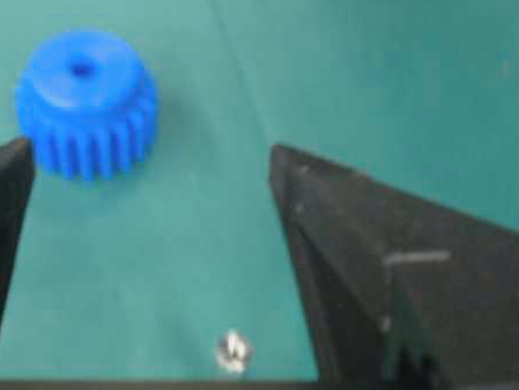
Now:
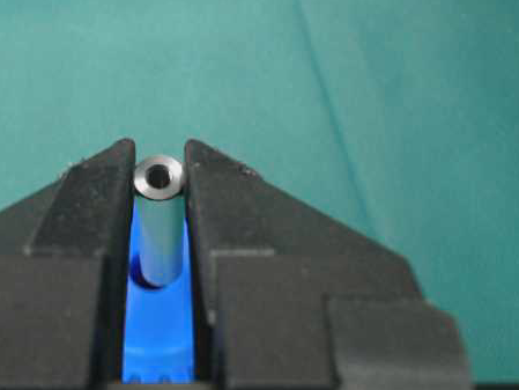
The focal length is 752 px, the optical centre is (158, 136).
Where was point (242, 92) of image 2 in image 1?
[156, 7]
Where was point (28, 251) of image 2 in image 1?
on the gripper
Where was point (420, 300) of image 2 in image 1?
on the gripper
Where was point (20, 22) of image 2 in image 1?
out of view
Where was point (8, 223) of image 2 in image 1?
on the gripper
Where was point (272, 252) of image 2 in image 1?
on the gripper
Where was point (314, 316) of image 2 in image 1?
on the gripper
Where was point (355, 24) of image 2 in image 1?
out of view
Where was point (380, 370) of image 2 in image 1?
on the gripper
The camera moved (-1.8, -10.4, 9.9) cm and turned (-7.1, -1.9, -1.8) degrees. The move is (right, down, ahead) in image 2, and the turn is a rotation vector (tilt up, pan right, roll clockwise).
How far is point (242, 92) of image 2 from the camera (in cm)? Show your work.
Match in image 1: (156, 7)
Lens distortion: small
With the camera's turn undone = (156, 7) rotated by (7.1, 1.9, 1.8) degrees = (187, -91)
Shift in y = -91 - 92 = -183 px
Pixels from centre = -91 - 136 = -227 px
Depth = (focal length * move down - pixels from centre * move ahead) / shift = (752 * (-10.4) - (-227) * 9.9) / (-183) = (-7820.8 - (-2247.3)) / (-183) = -5573.5 / (-183) = 30.5 cm
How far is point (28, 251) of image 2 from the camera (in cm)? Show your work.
Match in image 1: it moves with the camera, so can't triangulate
Depth: about 9.6 cm
